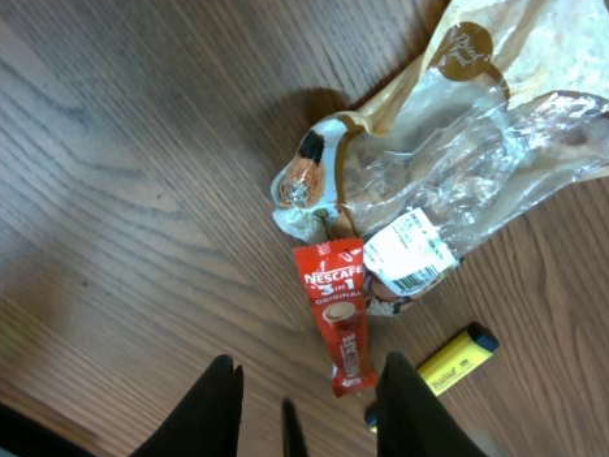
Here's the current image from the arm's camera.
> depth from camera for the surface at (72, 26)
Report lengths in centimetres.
Estimated at 17.7 cm.
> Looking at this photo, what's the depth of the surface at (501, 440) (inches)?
Looks like 14.6 in.
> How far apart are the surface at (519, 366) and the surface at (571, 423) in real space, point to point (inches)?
They're about 4.2 in apart.
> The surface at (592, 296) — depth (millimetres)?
286 mm.
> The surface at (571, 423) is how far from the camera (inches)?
14.4 in, roughly.
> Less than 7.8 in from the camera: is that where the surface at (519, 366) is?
No.
